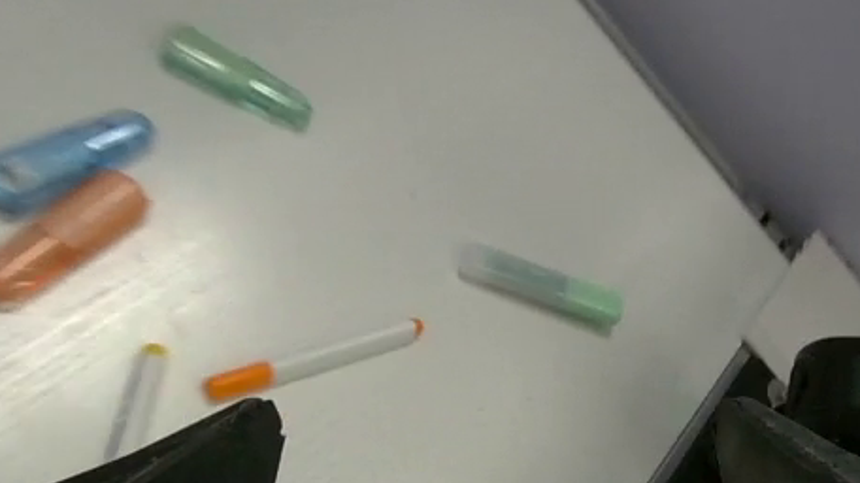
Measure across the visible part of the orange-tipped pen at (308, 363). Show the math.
True span ≈ 12.1 cm
Opposite edges: (204, 392), (421, 332)
Span in pixels = √((421 - 204)² + (392 - 332)²) = 225 px
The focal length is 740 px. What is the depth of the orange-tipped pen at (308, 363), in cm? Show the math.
Distance = focal length · true span / span in pixels = 740 · 12.1 / 225 = 39.8 cm
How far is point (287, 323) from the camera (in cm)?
38.6
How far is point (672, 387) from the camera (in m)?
0.520
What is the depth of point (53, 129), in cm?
35.8
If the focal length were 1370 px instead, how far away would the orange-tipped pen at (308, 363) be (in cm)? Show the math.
Distance = focal length · true span / span in pixels = 1370 · 12.1 / 225 = 73.7 cm
